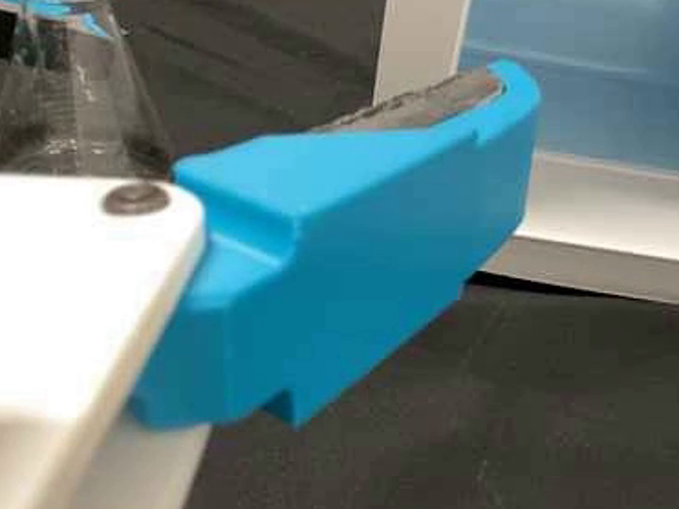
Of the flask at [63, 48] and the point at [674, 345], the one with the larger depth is the point at [674, 345].
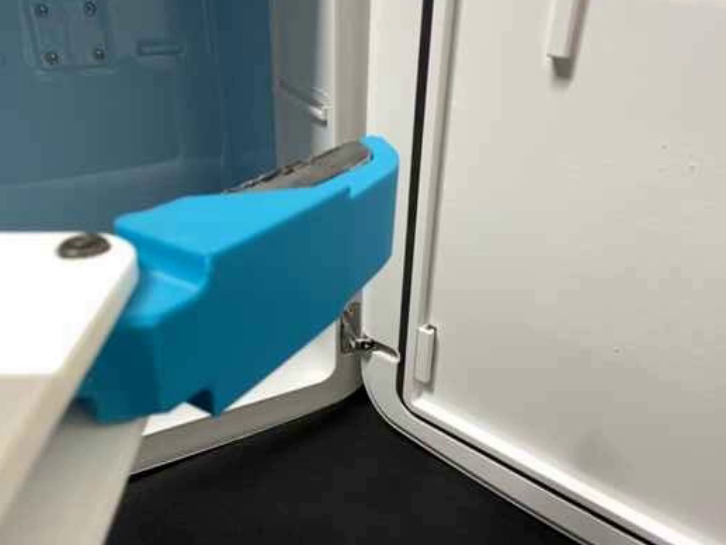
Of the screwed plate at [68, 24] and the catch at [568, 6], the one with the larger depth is the screwed plate.
